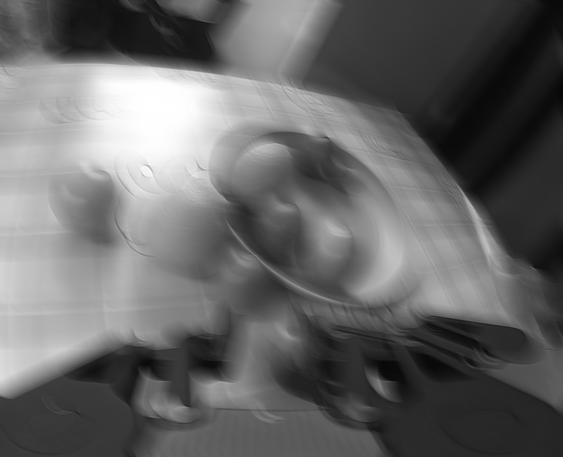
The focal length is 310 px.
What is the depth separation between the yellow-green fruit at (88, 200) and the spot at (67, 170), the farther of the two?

4.6 centimeters

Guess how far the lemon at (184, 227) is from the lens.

16.4 centimeters

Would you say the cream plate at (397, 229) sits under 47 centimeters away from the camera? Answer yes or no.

yes

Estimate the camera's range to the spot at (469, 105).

55.0 centimeters

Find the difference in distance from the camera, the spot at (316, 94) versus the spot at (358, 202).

15.5 centimeters

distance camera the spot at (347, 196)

32.2 centimeters

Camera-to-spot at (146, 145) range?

25.8 centimeters

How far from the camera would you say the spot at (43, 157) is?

20.3 centimeters

